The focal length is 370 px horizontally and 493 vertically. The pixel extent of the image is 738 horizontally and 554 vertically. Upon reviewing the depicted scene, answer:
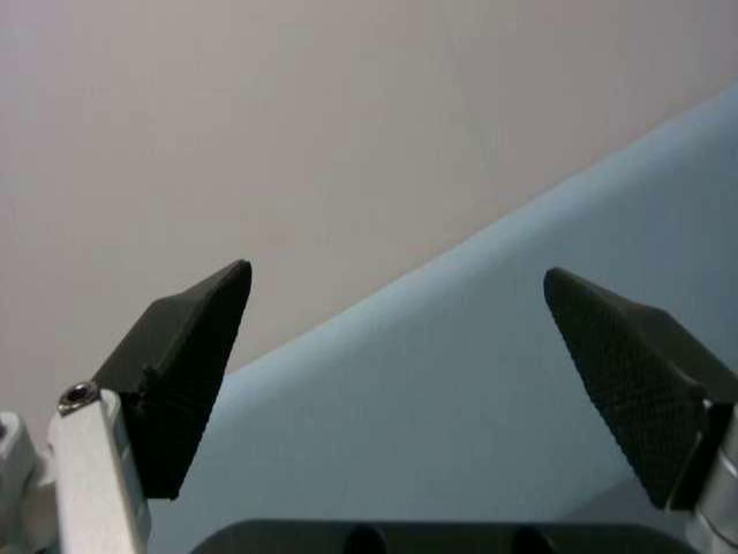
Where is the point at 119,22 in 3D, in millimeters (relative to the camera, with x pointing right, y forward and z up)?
(-417, 629, 325)

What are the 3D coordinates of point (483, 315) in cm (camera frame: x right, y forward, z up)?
(19.3, 61.0, -4.5)

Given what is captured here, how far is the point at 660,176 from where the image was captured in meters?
0.62

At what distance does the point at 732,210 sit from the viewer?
2.053 ft

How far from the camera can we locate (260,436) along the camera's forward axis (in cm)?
59.5

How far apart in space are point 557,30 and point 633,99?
18.9 centimetres

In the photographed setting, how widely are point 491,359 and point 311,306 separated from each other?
32.8cm

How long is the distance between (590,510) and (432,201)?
485 millimetres

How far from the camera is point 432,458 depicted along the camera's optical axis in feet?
2.01

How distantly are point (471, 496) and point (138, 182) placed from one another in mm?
702

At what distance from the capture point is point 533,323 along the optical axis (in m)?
0.61

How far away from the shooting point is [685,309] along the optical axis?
0.63m

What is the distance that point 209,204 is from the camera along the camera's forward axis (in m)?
0.68

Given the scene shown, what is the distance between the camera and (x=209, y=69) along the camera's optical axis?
65.0 cm

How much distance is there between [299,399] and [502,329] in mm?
340

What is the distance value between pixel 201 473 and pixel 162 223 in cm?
33.4

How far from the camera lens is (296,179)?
2.259 feet

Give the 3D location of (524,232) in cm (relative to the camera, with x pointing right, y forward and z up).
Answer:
(26.4, 62.0, 5.7)
